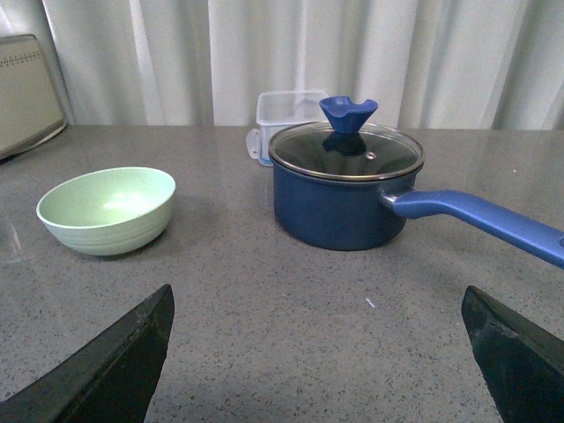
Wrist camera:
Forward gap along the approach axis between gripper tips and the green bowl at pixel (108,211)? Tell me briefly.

Around 11.0 inches to go.

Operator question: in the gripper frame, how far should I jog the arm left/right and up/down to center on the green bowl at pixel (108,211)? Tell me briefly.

Move 8.4 inches to the left and 5.2 inches down.

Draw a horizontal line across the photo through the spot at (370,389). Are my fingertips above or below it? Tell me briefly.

In the photo, the fingertips are above the spot at (370,389).

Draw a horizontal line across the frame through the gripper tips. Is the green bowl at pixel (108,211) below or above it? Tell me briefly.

The green bowl at pixel (108,211) appears above the gripper tips in the frame.

